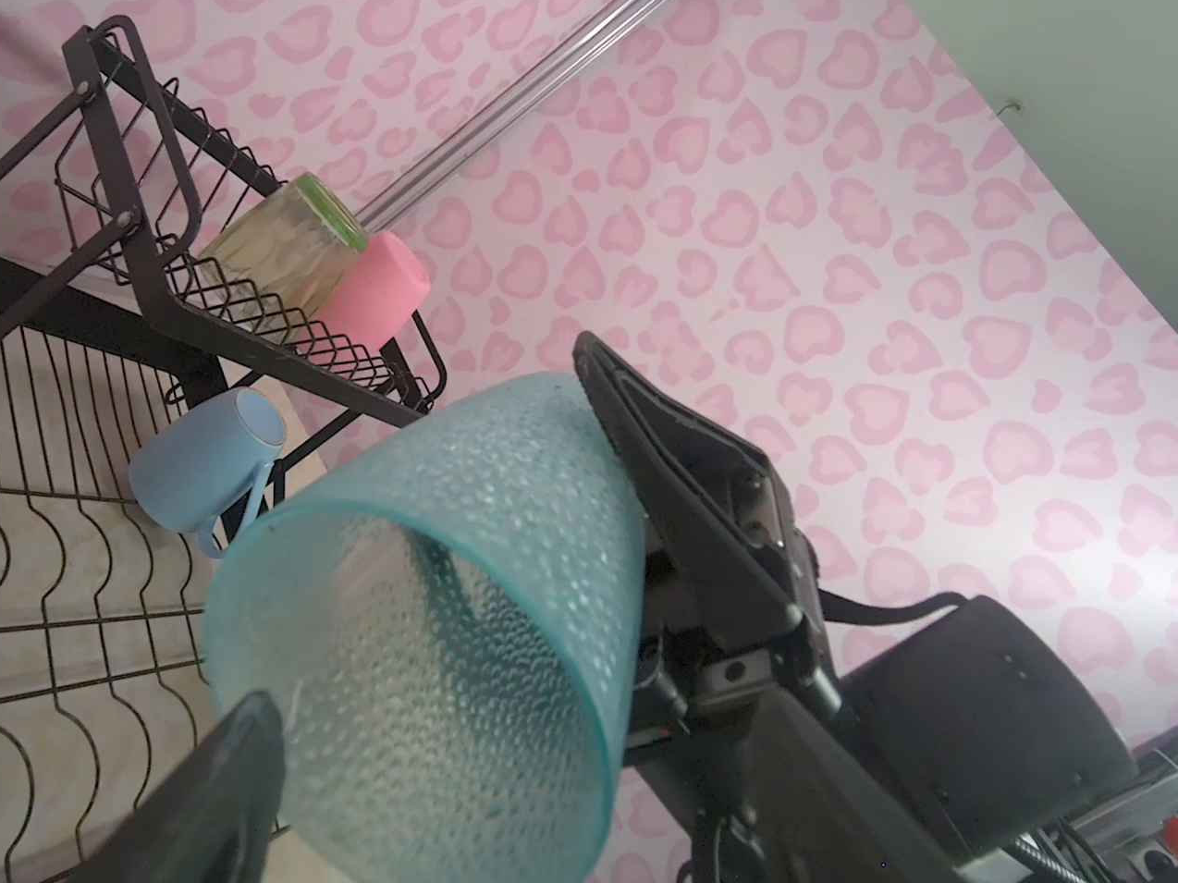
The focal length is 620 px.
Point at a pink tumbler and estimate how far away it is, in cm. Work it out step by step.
Position in the image: (383, 289)
Endpoints: (349, 337), (410, 249)
Size in the image = √((410 - 349)² + (337 - 249)²) = 107 px
Real size ≈ 8.1 cm
Depth = focal length · real size / size in the image = 620 · 8.1 / 107 = 46.9 cm
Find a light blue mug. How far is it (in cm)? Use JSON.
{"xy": [211, 455], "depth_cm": 49.0}
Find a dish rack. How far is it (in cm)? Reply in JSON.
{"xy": [13, 686], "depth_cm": 35.4}
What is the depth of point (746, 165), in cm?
80.5
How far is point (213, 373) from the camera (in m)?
0.621
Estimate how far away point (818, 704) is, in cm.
15.5
